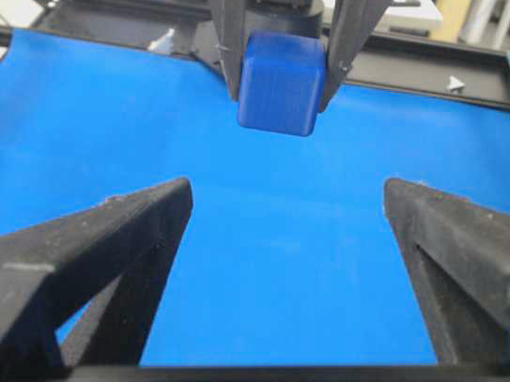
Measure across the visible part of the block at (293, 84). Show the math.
Physical size ≈ 3.5 cm
Edge pixels: (242, 77), (322, 89)
Size in pixels = √((322 - 242)² + (89 - 77)²) = 81 px
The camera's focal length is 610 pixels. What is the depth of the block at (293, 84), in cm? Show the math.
Distance = focal length · physical size / size in pixels = 610 · 3.5 / 81 = 26.4 cm
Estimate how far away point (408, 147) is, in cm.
70.8
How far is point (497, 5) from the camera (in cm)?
276.2
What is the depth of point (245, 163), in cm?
63.0
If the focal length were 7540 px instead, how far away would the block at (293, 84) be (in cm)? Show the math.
Distance = focal length · physical size / size in pixels = 7540 · 3.5 / 81 = 325.8 cm
